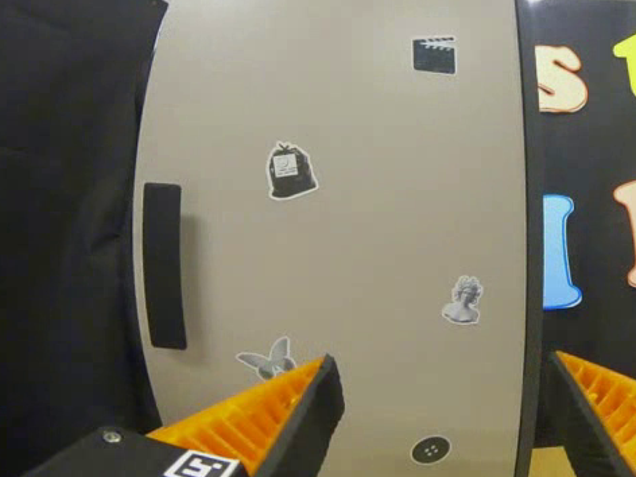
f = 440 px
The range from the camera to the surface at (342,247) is 374 millimeters.
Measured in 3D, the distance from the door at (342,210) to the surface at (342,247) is 35 millimeters.
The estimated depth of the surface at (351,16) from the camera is 369 millimeters.
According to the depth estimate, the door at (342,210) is 373 millimeters from the camera.
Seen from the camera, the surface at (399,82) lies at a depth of 371 millimeters.
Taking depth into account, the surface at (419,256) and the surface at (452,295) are 50 millimeters apart.
